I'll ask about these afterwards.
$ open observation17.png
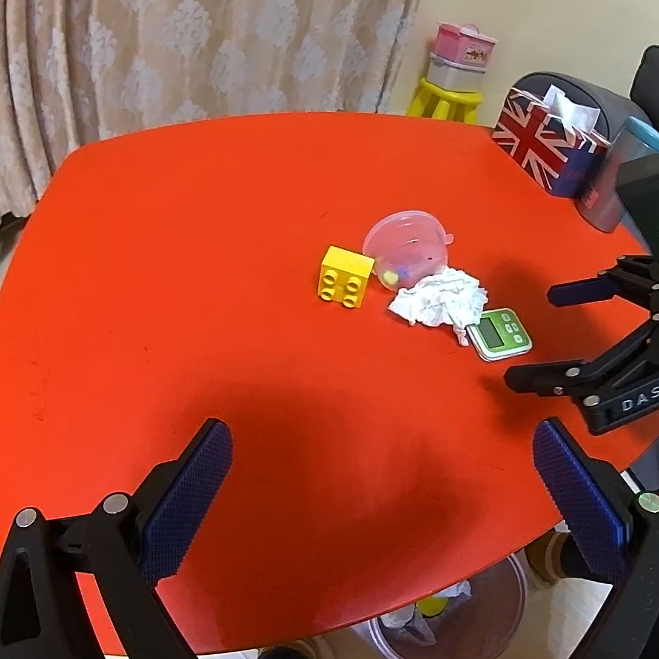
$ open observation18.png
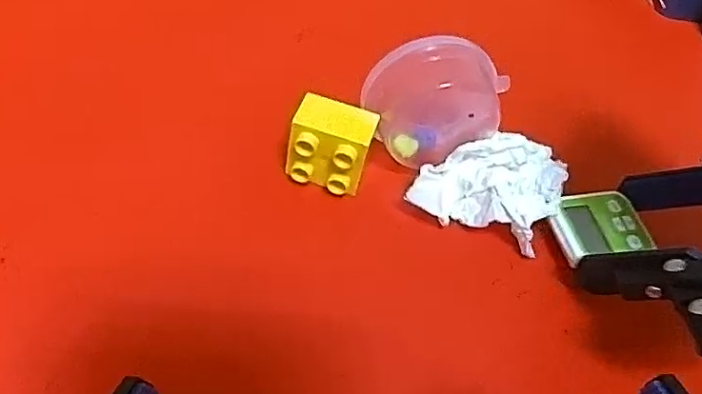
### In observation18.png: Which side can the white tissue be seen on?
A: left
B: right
B: right

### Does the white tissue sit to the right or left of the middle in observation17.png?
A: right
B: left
A: right

